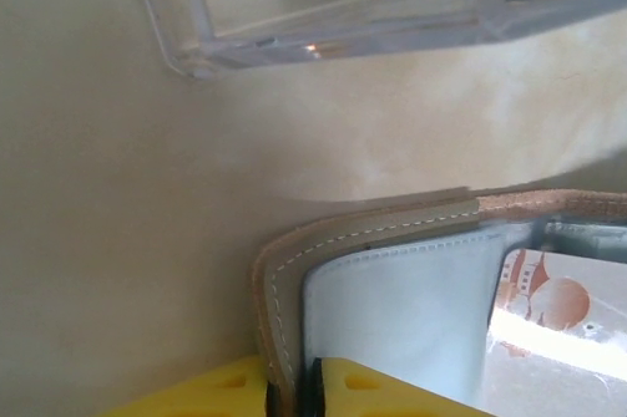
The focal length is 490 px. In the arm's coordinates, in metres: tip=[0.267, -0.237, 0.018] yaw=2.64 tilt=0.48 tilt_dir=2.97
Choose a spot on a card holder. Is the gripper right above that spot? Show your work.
Card holder: at (389, 298)
Going straight down, the gripper lands at: (297, 380)
Error right in the picture ≈ 0.022 m
Error up in the picture ≈ 0.011 m
Picture right, in the arm's axes = (cos(yaw), sin(yaw)) = (cos(2.64), sin(2.64)) = (-0.877, 0.481)
Picture up, in the arm's axes = (-sin(yaw), cos(yaw)) = (-0.481, -0.877)
Move = error right × picture right + error up × picture up = 0.022 × (-0.877, 0.481) + 0.011 × (-0.481, -0.877) = (-0.025, 0.001) m
New position = tip + move = (0.267, -0.237) + (-0.025, 0.001) = (0.242, -0.236) m
Length of the move = √((-0.025)² + 0.001²) = 0.025 m
Lined up (within 0.02 m)? 0.025 ≥ 0.02, so no
